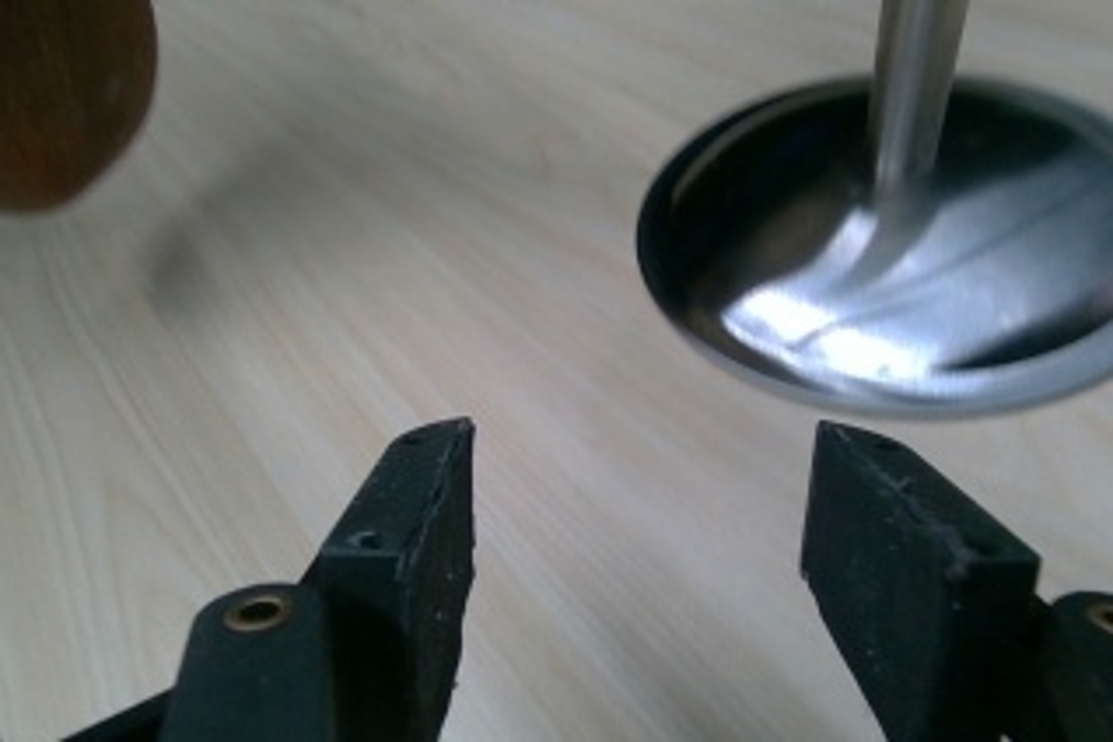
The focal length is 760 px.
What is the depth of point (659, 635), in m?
0.158
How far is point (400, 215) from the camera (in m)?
0.265
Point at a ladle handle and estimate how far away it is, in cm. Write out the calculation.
Position in the image: (918, 36)
Edge pixels: (872, 87), (945, 99)
Span in pixels = √((945 - 872)² + (99 - 87)²) = 74 px
Physical span ≈ 1.8 cm
Distance = focal length × physical span / span in pixels = 760 × 1.8 / 74 = 18.5 cm
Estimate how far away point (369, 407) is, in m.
0.212
